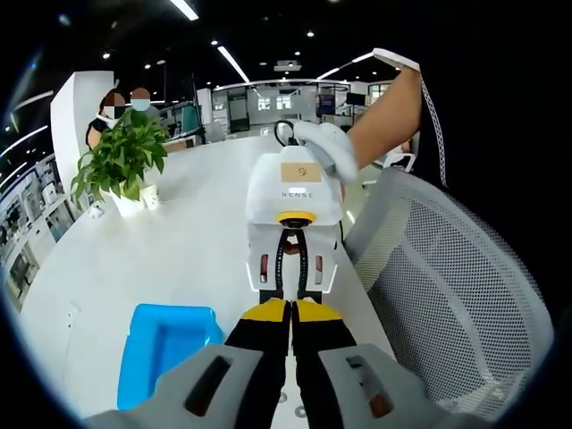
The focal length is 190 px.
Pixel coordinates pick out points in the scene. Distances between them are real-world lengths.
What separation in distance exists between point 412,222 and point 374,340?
0.173 metres

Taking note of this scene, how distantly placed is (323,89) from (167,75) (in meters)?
5.133

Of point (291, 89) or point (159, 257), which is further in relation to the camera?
point (291, 89)

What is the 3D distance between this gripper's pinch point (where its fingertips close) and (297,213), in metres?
0.070

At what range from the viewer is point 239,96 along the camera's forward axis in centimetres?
476.4

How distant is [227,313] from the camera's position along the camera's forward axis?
0.226 metres

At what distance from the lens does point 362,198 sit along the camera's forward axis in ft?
6.400

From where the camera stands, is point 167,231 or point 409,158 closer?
point 167,231

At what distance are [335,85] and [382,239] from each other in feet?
20.065

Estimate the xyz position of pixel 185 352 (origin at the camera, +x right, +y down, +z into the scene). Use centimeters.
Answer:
(-13.2, 17.6, 16.4)

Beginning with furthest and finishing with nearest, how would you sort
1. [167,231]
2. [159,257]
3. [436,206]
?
[167,231] > [159,257] > [436,206]

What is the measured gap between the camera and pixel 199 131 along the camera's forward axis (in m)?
1.480

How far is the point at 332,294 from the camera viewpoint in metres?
0.248

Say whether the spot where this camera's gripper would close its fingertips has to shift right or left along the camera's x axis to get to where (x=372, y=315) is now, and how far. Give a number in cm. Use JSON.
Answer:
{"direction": "right", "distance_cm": 10.9}

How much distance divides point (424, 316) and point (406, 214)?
0.152 m

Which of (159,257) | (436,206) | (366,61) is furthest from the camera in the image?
(366,61)

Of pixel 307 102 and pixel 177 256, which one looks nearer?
pixel 177 256

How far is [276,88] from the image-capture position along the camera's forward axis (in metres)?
4.744

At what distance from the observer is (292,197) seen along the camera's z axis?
15.1cm

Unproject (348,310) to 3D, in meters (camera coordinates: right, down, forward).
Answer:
(0.080, 0.129, 0.222)

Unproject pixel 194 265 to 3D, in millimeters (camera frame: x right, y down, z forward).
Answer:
(-171, 93, 302)

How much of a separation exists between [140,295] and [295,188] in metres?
0.322

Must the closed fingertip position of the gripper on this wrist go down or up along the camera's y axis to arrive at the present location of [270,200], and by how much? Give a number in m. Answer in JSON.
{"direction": "up", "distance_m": 0.070}

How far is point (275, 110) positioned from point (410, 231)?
18.822 feet

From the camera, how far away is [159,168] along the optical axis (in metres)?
0.501

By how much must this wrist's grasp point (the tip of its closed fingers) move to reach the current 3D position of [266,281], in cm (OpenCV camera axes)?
(-2.4, 0.2, 4.7)

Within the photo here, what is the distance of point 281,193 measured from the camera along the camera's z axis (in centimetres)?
15.1
